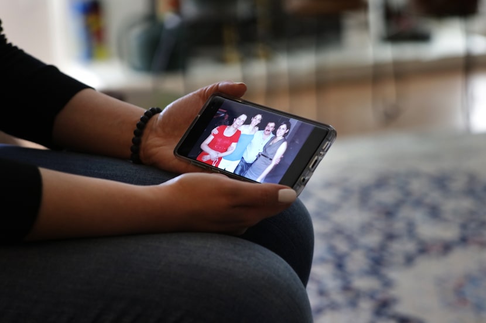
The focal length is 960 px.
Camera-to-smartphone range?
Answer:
96.4 cm
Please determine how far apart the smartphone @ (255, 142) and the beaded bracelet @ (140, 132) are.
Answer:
12.8 cm
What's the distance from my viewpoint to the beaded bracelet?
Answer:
100.9 cm
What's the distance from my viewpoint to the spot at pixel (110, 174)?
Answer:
96.4 cm
